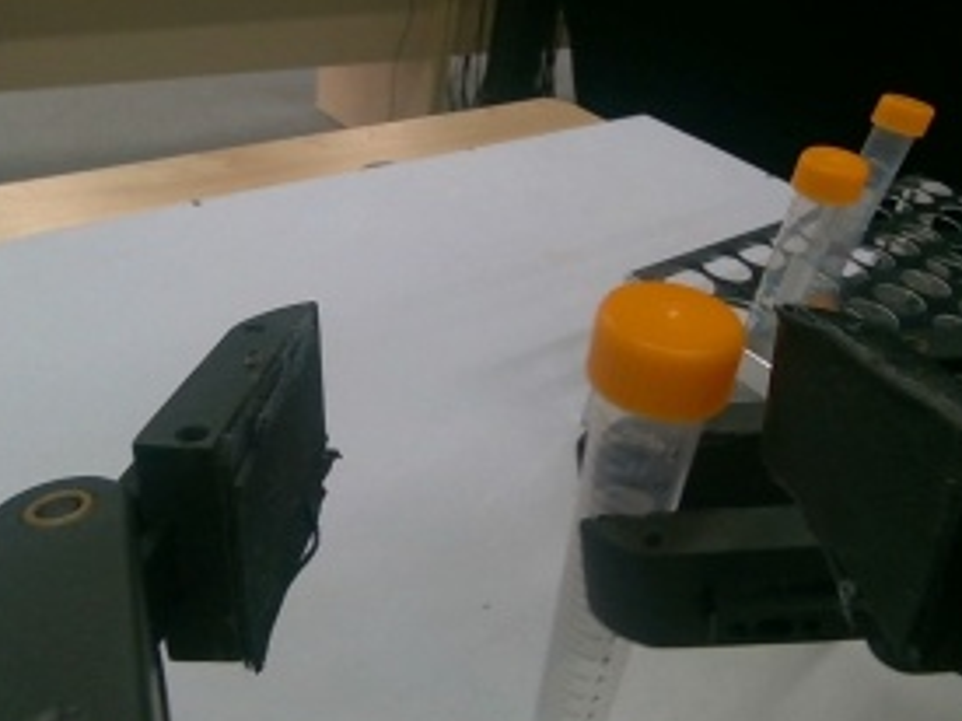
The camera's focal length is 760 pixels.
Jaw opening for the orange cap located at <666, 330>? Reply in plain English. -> About 21 millimeters across.
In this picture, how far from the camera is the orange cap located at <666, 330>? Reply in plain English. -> Estimated at 107 millimeters.
